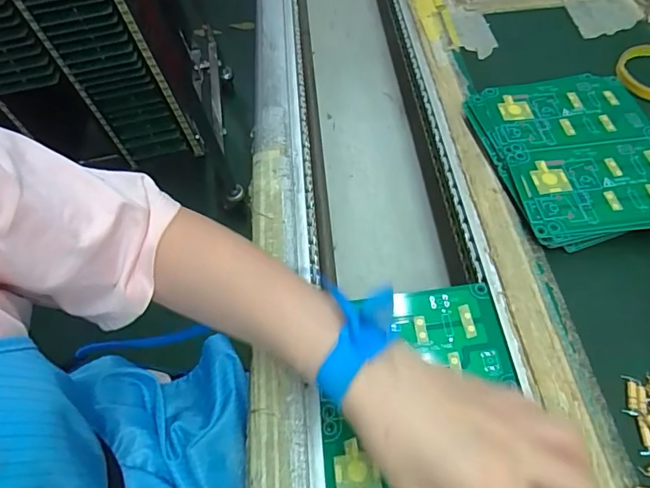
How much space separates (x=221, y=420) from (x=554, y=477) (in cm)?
31.6

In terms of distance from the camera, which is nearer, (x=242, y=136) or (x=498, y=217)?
(x=498, y=217)

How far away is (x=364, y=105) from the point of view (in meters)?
0.653

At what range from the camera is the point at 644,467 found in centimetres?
28.7

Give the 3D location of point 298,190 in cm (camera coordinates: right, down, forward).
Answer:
(-2.4, -5.1, 43.4)

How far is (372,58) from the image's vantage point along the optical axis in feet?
2.334

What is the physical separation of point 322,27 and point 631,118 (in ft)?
1.783

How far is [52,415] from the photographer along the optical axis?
0.259 m

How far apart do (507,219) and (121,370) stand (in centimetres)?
39.2

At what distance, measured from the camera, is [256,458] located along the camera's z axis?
320 mm

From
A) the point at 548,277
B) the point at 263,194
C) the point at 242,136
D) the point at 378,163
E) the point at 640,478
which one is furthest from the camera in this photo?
the point at 242,136

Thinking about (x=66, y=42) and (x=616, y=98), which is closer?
(x=616, y=98)

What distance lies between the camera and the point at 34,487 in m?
0.241

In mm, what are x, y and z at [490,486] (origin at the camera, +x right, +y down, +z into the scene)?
(82, 117, 239)

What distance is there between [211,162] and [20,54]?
1.490 feet

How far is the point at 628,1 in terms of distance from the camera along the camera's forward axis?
1.722 ft

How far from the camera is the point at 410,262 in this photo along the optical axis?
1.797ft

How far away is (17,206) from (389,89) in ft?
1.705

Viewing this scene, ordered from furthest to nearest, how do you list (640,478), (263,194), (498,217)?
1. (263,194)
2. (498,217)
3. (640,478)

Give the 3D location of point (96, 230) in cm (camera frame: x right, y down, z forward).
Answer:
(-13.9, -1.0, 29.7)

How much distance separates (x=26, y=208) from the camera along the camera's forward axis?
0.868 feet

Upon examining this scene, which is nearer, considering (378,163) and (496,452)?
(496,452)

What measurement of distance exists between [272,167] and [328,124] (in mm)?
221
